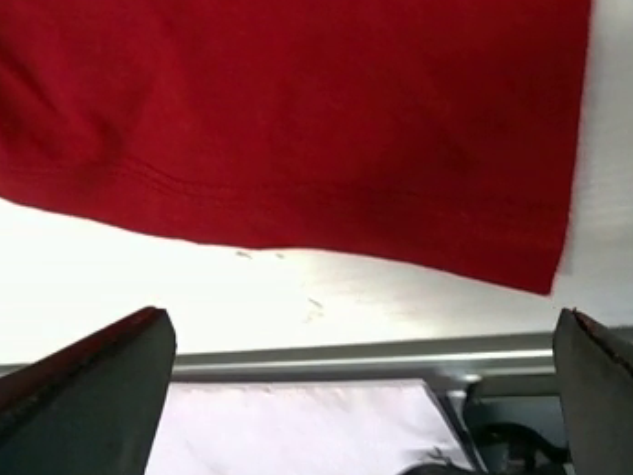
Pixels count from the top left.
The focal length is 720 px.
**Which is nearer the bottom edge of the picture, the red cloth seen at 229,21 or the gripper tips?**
The gripper tips are closer to the bottom edge than the red cloth seen at 229,21.

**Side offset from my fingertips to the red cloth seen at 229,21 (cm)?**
Best guess: 3.3 centimetres to the left.

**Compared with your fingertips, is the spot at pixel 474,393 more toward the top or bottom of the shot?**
The spot at pixel 474,393 is closer to the bottom edge than the fingertips.

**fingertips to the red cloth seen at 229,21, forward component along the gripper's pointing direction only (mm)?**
Looks like 66 millimetres.

